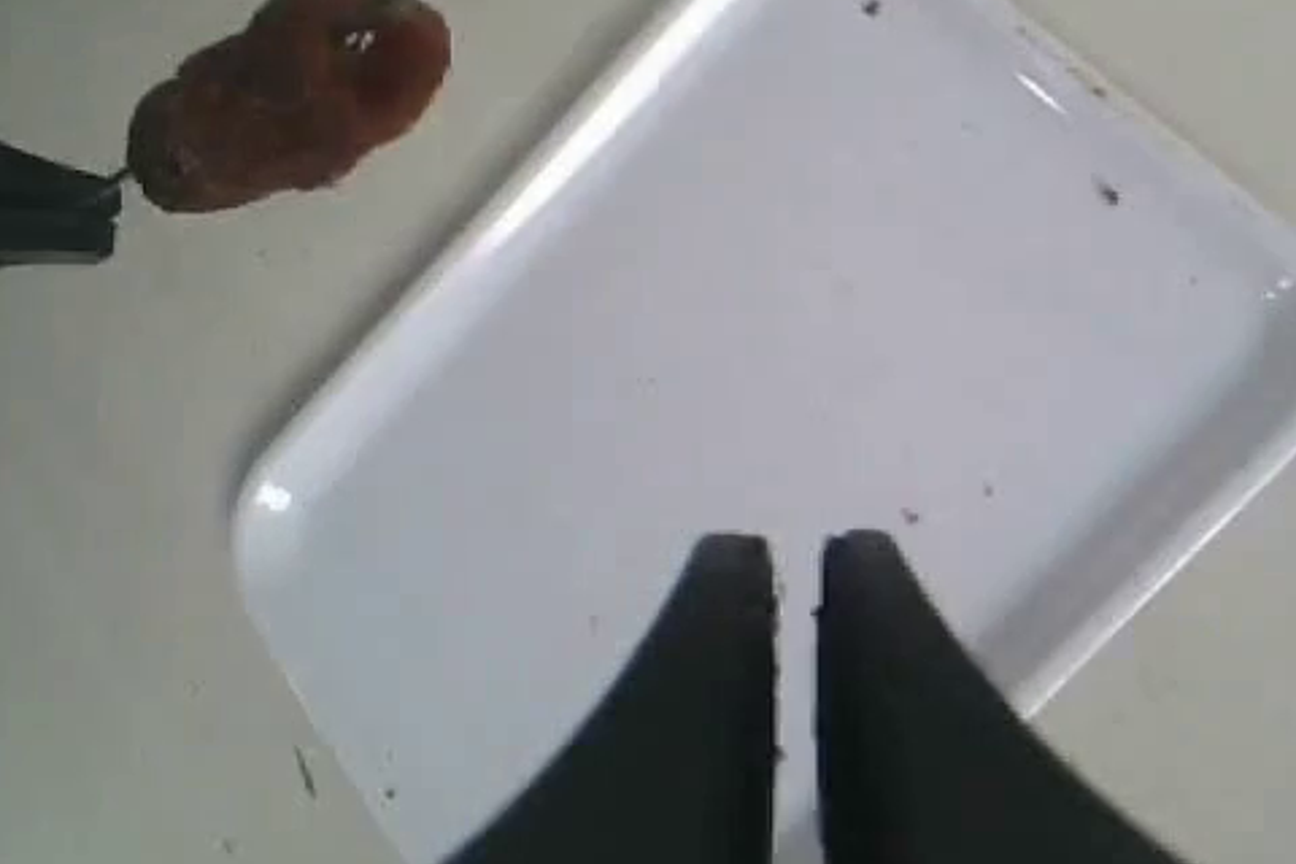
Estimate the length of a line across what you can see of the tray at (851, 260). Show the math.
Physical size: about 26.3 cm
Edges: (406, 861), (1108, 90)
Apparent size = sqrt((1108 - 406)^2 + (861 - 90)^2) = 1043 px
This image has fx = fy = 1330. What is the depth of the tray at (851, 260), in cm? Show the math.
Depth = focal length * physical size / apparent size = 1330 * 26.3 / 1043 = 33.5 cm
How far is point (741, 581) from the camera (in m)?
0.105
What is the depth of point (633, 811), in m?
0.074
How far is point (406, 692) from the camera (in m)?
0.357
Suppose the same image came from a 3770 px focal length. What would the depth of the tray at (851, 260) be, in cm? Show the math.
Depth = focal length * physical size / apparent size = 3770 * 26.3 / 1043 = 95.1 cm
